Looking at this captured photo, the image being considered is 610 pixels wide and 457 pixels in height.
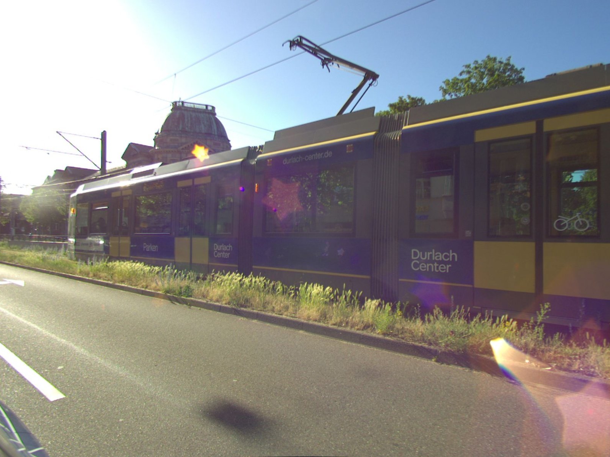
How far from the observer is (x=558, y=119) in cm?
453

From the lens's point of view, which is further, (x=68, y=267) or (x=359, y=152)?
(x=68, y=267)

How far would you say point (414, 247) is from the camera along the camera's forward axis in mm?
5669

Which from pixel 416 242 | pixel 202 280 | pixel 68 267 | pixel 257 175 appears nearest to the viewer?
pixel 416 242

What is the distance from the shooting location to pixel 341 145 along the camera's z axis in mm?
6659

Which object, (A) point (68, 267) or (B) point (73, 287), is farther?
(A) point (68, 267)

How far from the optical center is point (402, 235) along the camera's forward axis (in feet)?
19.0

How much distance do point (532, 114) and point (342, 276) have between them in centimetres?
357

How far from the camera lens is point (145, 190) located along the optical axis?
11.5m

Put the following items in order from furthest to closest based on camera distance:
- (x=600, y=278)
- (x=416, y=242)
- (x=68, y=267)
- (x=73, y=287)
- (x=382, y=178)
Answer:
(x=68, y=267)
(x=73, y=287)
(x=382, y=178)
(x=416, y=242)
(x=600, y=278)

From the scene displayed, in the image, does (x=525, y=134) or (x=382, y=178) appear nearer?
(x=525, y=134)

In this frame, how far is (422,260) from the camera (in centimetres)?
557

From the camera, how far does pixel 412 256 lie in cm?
570

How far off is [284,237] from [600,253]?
16.2 feet

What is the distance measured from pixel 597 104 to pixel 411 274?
301cm

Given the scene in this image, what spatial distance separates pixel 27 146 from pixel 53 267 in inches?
408

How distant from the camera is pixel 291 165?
24.4 feet

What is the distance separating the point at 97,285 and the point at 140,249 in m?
1.75

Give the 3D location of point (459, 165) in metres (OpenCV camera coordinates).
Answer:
(2.09, -0.83, 5.12)

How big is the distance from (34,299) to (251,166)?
536cm

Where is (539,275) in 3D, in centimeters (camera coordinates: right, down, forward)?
(285, 56, 460)

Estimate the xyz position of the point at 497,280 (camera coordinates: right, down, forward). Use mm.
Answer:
(2472, 645, 4870)

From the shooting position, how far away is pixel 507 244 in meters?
4.83
